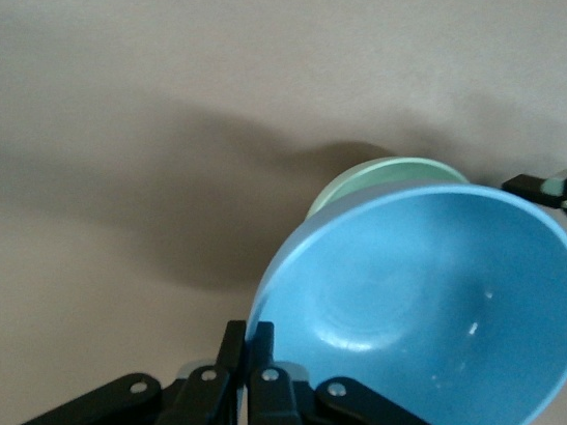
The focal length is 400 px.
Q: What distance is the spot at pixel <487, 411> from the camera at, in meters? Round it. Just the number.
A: 0.18
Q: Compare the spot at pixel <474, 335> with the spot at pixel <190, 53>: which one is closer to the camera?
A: spot at pixel <474, 335>
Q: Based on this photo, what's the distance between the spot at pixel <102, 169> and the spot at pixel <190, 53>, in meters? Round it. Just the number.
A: 0.10
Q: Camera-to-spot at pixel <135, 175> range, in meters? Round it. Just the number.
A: 0.28
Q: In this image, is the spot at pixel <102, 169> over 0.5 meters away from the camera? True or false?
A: false
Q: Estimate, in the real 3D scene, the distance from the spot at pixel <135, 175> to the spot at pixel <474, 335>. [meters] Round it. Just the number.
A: 0.23
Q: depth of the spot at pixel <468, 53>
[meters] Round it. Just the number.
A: 0.29
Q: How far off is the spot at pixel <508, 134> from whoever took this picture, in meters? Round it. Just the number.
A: 0.32
